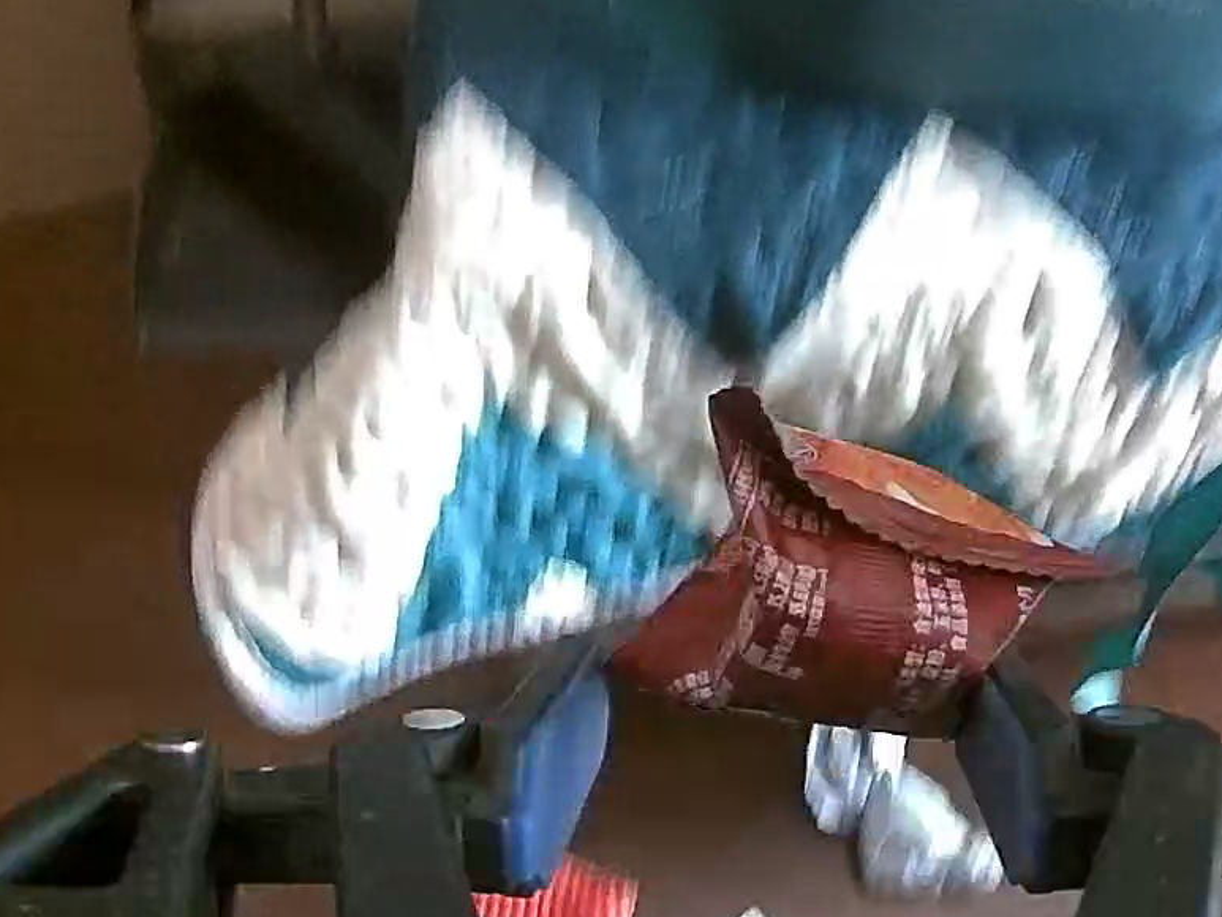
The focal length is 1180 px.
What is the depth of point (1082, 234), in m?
0.338
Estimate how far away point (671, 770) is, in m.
0.611
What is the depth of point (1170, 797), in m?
0.085
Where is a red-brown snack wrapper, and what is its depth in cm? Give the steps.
Location: (856, 593)
Opposite edges: (822, 723), (921, 468)
Span in pixels = sqrt((921 - 822)^2 + (723 - 468)^2) = 274 px
Real span: about 3.2 cm
Distance from the camera = focal length * real span / span in pixels = 1180 * 3.2 / 274 = 13.8 cm
